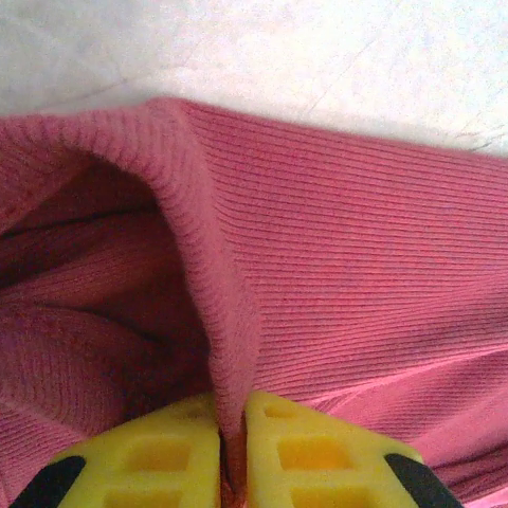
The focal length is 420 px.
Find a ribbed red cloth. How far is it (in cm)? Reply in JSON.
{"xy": [103, 264], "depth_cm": 7.8}
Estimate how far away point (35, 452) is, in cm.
9.0
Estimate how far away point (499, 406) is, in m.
0.16
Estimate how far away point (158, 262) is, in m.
0.08
